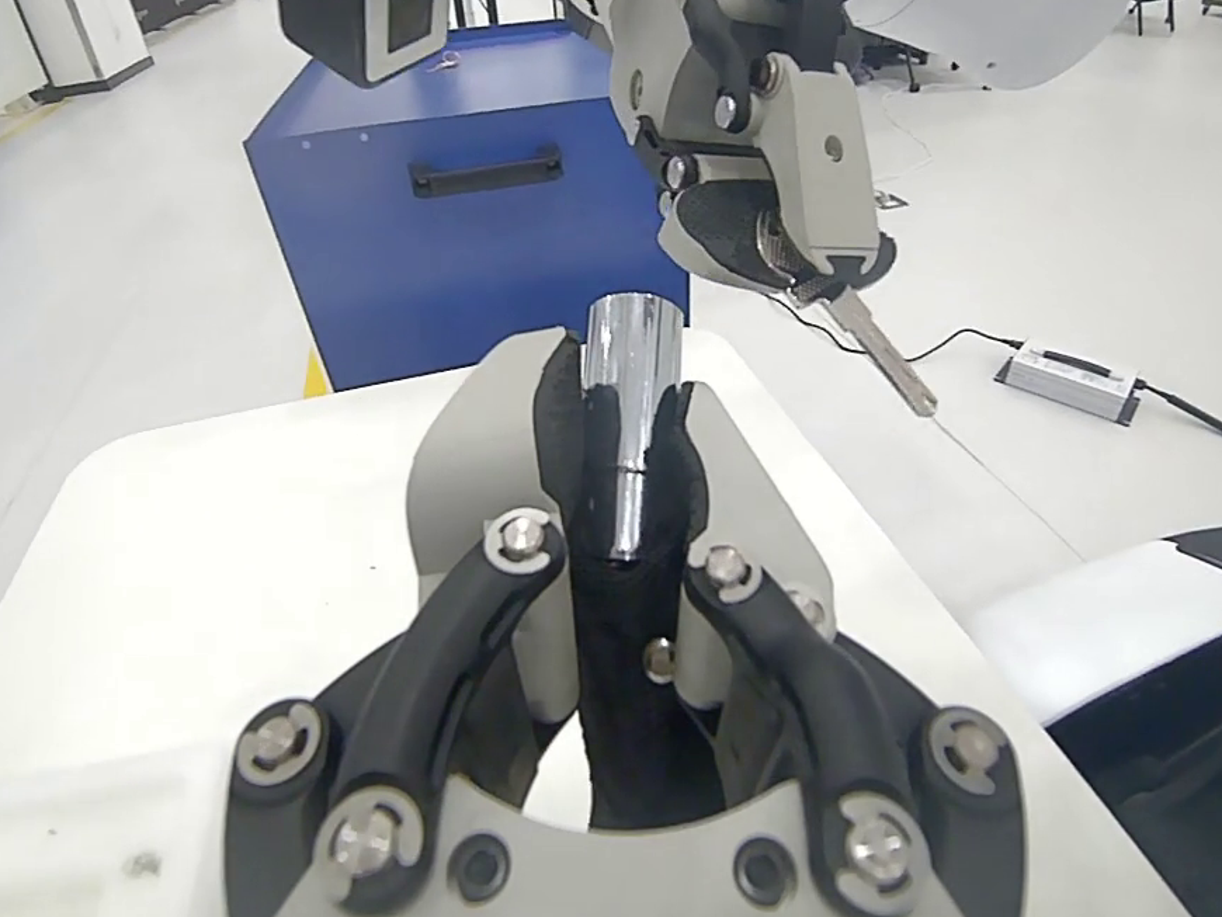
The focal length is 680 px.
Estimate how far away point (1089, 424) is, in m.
1.473
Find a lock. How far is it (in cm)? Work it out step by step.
Position in the image: (634, 363)
Edge pixels: (619, 558), (635, 292)
Size in the image = √((635 - 619)² + (558 - 292)²) = 266 px
True size ≈ 4.9 cm
Distance from the camera = focal length × true size / size in the image = 680 × 4.9 / 266 = 12.5 cm
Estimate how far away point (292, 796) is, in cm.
6.6
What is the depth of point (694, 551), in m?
0.092
